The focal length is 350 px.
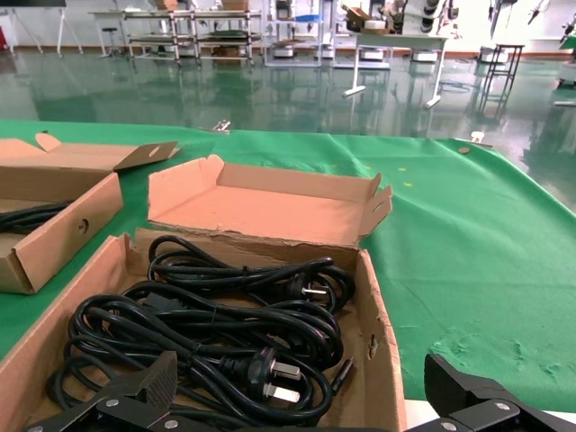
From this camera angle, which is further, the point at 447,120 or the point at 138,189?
the point at 447,120

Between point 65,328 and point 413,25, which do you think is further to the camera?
point 413,25

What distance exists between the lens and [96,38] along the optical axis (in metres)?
5.17

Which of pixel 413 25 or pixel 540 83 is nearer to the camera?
pixel 413 25

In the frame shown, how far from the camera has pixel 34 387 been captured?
238mm

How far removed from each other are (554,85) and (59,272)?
193.20 inches

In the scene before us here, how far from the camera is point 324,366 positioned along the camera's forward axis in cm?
26.0

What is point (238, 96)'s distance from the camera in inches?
142.96

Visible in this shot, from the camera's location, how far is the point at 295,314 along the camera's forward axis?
266 mm

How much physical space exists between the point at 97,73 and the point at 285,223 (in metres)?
5.15

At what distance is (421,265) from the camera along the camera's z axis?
0.37m

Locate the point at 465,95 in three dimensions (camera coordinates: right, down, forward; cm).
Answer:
(178.8, -124.1, 355.5)

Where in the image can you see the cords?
(217, 334)

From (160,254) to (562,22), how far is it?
5722 millimetres

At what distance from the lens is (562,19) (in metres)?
4.23

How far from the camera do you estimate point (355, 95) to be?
358.1cm

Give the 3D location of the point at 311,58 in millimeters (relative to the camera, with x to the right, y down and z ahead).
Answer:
(295, -2143, 4709)

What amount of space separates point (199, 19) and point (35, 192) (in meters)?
4.97
